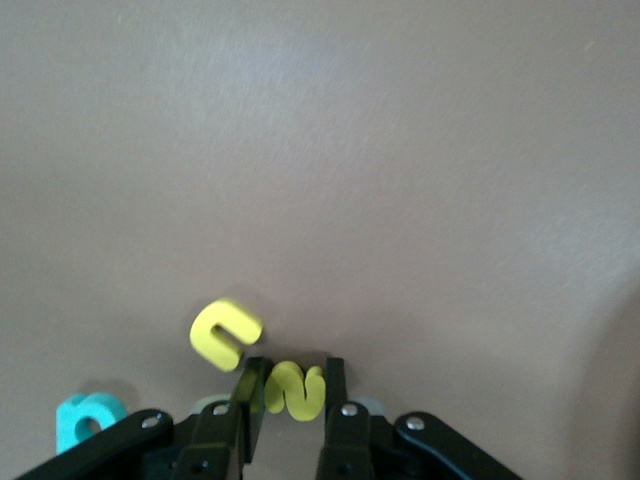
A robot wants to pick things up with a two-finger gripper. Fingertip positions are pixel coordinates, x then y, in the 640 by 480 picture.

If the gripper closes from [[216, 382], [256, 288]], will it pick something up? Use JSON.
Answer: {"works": true}

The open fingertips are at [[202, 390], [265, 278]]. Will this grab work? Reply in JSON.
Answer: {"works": true}

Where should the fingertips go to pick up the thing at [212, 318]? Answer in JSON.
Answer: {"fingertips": [[180, 296], [271, 363]]}

